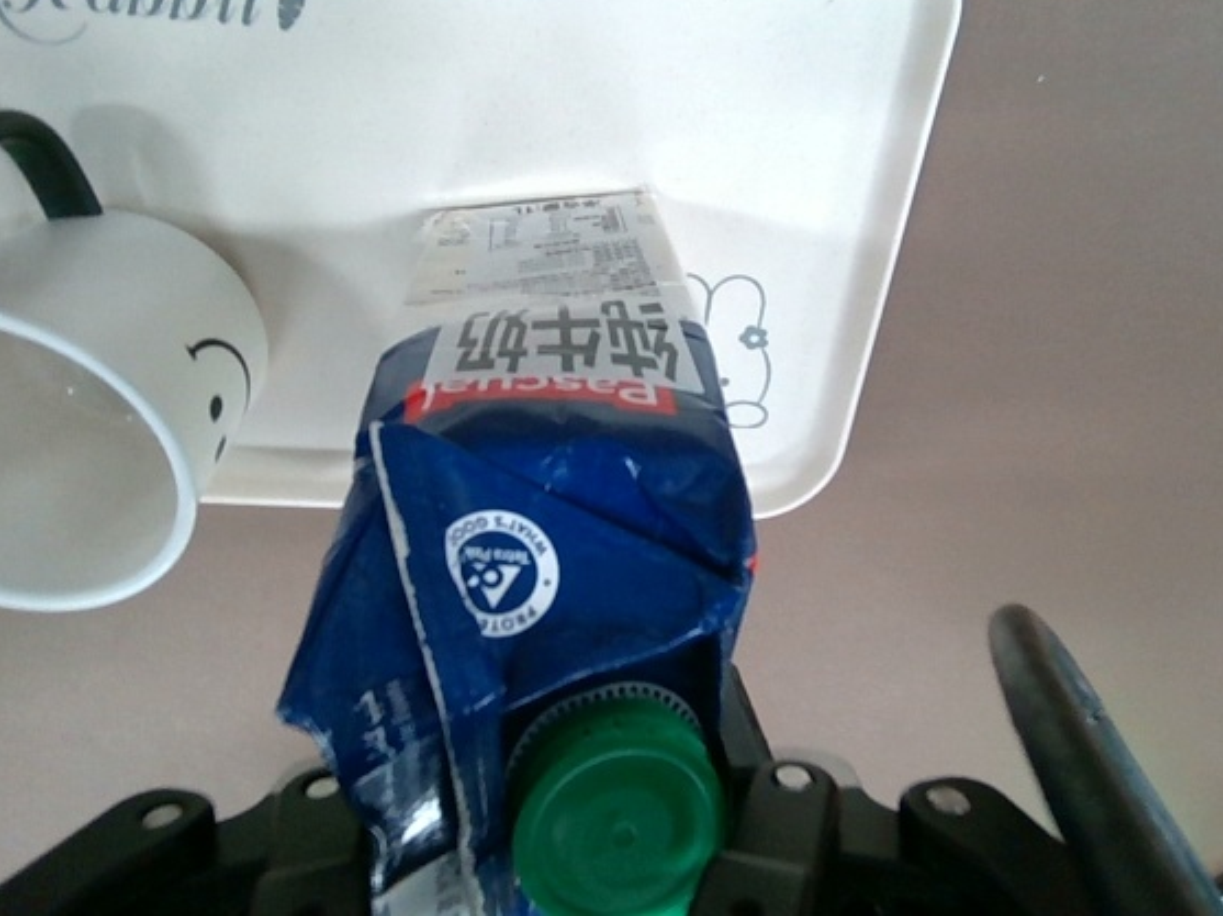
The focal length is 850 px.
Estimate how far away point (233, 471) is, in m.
0.324
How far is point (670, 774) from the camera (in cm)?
10.9
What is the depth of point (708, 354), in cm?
15.9
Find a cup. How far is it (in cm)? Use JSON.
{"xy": [97, 365], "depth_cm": 20.3}
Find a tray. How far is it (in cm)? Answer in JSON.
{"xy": [284, 60], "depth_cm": 24.9}
